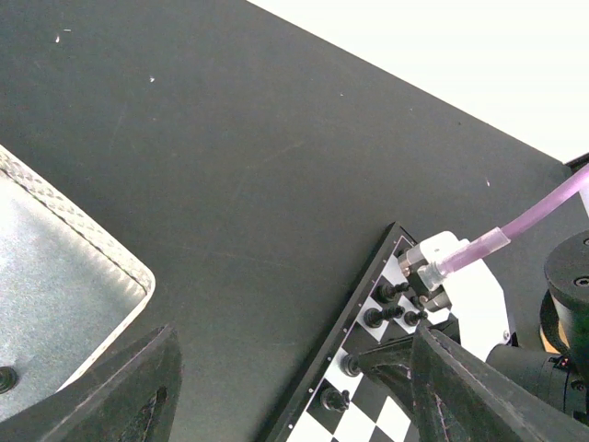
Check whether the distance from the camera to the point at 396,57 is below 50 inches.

Yes.

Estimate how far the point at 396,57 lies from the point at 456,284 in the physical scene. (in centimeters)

49.2 centimeters.

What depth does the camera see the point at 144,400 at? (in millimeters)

76 millimeters.

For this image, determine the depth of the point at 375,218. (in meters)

0.430 meters.

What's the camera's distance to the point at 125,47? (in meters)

0.363 meters.

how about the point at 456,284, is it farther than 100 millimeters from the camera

Yes.

